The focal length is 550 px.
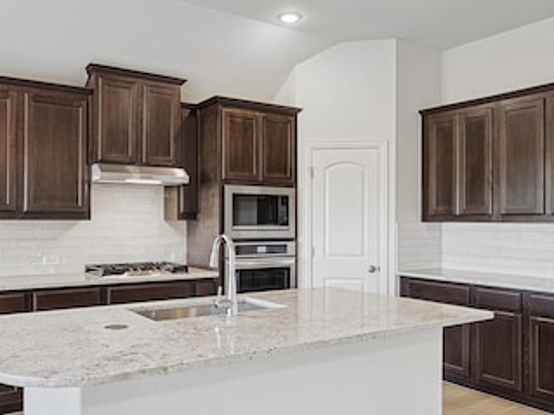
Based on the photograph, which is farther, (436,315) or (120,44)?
(120,44)

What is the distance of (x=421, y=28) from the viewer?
4811 millimetres

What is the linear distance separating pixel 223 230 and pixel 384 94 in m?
1.93

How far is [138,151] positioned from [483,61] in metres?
3.21

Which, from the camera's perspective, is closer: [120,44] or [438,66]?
[120,44]

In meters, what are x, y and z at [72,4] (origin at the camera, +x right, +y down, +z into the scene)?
(-1.46, -1.44, 3.89)

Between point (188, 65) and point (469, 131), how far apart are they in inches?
99.2

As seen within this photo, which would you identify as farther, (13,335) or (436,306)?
(436,306)

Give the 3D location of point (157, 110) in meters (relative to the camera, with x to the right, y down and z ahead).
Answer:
(-1.02, -0.82, 4.65)

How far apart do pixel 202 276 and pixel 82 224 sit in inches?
44.7

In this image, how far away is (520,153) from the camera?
14.8 ft

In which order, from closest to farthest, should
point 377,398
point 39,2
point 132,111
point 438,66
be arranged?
point 377,398 → point 39,2 → point 132,111 → point 438,66

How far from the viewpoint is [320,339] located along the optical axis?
225 cm

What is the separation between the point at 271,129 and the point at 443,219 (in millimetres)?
1768

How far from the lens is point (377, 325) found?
2.52 meters

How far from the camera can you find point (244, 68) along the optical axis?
5.18m

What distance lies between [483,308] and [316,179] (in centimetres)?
183

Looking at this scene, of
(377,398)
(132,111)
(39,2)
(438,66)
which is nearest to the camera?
(377,398)

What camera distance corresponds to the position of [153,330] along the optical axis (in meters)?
2.35

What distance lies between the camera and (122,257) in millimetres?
4921

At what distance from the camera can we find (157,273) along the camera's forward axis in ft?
15.1

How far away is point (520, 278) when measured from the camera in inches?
177

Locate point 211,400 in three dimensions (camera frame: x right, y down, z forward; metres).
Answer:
(-0.27, 0.77, 2.18)
